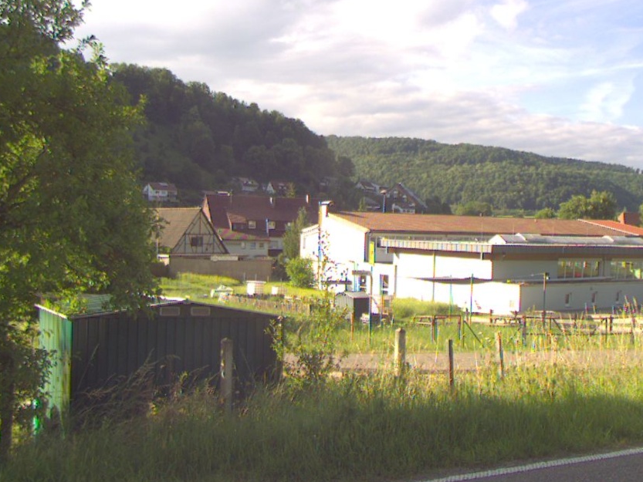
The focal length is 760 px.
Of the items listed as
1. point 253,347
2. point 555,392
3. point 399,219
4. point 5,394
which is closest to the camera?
point 5,394

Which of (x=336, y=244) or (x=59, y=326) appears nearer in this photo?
(x=59, y=326)

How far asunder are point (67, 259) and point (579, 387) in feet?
18.2

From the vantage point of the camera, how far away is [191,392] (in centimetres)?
736

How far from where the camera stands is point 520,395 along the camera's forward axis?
743cm

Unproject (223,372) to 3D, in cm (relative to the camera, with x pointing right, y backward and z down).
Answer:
(-102, -777, 131)

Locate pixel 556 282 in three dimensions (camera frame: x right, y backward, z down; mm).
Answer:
(17649, -57880, 3085)

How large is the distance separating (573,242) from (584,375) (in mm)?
53588

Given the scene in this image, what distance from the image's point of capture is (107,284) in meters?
5.81

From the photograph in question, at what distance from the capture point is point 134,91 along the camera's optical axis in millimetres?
7774

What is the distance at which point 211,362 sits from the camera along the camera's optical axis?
28.0 ft

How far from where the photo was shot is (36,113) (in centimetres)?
610

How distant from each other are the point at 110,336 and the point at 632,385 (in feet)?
18.4

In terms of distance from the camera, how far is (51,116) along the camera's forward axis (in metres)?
6.69

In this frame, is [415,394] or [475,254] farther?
[475,254]

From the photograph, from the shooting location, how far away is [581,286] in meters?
59.7

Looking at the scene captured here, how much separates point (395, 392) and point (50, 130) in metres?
3.76

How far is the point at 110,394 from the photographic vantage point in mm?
7582

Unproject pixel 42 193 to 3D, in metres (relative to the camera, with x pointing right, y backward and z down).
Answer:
(-2.18, -5.86, -0.35)

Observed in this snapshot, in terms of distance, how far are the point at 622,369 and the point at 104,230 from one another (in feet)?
23.2

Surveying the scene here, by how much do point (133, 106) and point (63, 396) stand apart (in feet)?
10.2

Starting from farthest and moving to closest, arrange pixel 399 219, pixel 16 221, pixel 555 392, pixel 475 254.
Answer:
pixel 399 219 → pixel 475 254 → pixel 555 392 → pixel 16 221
